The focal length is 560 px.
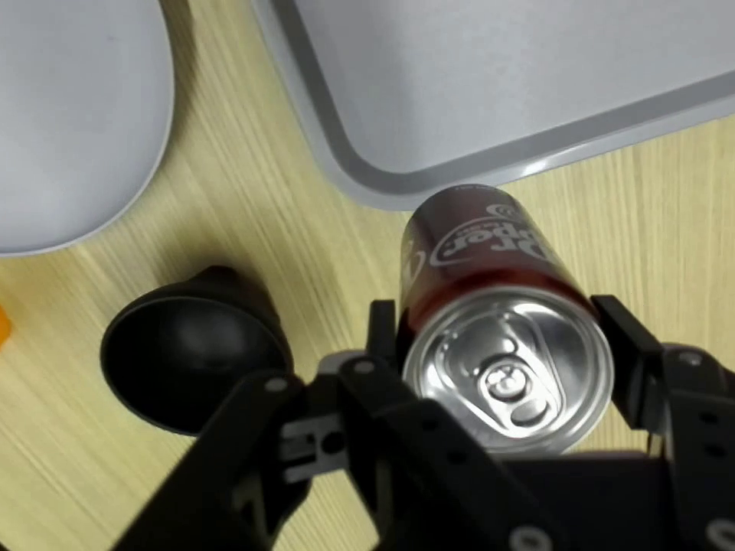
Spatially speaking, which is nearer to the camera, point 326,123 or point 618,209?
point 326,123

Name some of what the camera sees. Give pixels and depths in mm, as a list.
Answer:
- black bowl [194, 356]: 419 mm
- dark red Dr Pepper can [482, 241]: 159 mm
- grey tray [387, 188]: 352 mm

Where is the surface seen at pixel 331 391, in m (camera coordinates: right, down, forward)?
(-0.008, 0.026, 0.124)

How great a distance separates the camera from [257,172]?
0.36 m

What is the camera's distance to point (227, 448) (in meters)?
0.10

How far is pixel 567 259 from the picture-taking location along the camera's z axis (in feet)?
1.29

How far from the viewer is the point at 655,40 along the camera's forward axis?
316mm

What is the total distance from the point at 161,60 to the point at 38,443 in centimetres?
35.4

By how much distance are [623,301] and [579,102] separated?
16.0 centimetres

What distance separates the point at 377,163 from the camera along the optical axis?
353 mm

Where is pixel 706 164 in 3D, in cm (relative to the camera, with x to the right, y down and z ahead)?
(21.9, -7.2, 35.5)

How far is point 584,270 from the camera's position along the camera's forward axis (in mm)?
398

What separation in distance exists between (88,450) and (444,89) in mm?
420

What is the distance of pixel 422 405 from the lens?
0.338 feet

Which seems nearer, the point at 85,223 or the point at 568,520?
the point at 568,520

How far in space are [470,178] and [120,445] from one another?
14.68 inches

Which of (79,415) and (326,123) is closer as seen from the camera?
(326,123)

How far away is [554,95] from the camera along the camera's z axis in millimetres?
334
